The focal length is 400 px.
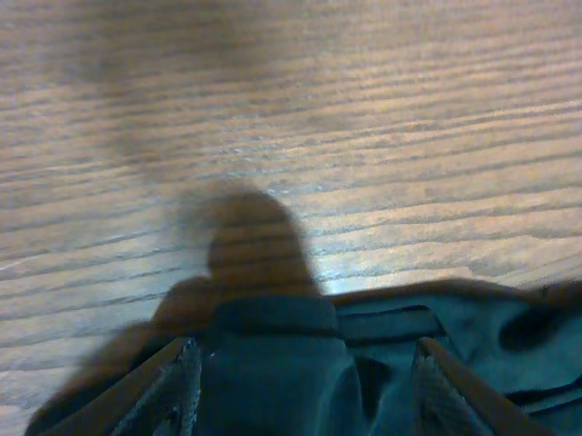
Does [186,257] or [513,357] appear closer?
[186,257]

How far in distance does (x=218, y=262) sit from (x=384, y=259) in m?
0.09

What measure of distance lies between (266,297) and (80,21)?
0.490 ft

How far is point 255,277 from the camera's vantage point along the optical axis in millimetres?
200

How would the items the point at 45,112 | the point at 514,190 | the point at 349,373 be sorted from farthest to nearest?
1. the point at 514,190
2. the point at 349,373
3. the point at 45,112

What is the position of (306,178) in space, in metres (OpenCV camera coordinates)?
(0.008, -0.020, 0.197)

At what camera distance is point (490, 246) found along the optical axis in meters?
0.22

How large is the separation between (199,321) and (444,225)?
13.9cm

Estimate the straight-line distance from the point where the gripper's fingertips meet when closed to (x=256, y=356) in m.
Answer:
0.10

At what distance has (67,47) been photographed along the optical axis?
16.9cm

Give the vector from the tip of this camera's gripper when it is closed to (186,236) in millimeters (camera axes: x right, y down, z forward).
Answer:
(-52, -25, 95)

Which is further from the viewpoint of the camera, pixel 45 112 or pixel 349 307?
pixel 349 307

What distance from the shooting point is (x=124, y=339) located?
7.57 inches

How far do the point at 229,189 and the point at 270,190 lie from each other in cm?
2.0

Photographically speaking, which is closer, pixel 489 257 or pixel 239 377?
pixel 239 377

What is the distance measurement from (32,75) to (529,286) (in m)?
0.28

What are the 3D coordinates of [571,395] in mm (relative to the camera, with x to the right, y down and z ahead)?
(165, 105, 225)

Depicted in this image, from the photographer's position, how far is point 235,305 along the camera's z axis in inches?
7.72

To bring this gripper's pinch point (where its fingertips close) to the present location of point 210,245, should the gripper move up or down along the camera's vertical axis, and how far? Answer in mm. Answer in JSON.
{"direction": "up", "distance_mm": 21}

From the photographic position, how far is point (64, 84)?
17.1cm

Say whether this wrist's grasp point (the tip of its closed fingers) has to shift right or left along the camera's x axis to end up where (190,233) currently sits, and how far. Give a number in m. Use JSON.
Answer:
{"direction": "left", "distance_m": 0.049}

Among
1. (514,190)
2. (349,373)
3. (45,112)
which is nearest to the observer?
(45,112)

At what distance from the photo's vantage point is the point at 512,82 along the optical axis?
209 mm

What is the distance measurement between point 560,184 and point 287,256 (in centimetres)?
16.5

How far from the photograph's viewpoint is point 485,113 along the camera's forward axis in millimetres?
209

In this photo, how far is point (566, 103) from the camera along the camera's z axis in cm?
21.7

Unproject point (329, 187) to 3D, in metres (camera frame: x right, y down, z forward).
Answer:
(0.019, -0.016, 0.200)
